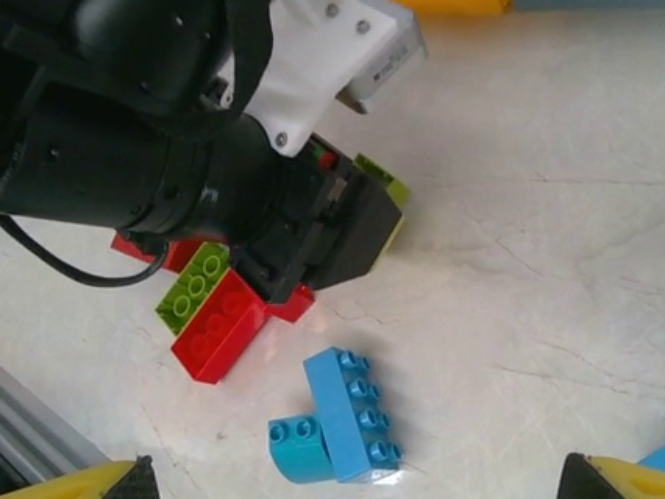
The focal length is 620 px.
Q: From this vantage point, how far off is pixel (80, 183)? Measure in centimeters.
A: Approx. 19.3 centimeters
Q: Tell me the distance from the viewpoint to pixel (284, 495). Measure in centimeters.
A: Approx. 33.1 centimeters
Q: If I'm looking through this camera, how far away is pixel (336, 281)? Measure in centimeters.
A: Approx. 29.0 centimeters
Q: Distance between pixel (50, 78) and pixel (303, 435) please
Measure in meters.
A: Approx. 0.205 meters
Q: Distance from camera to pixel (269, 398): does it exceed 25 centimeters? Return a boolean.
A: True
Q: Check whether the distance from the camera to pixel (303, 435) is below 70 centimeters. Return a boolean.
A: True
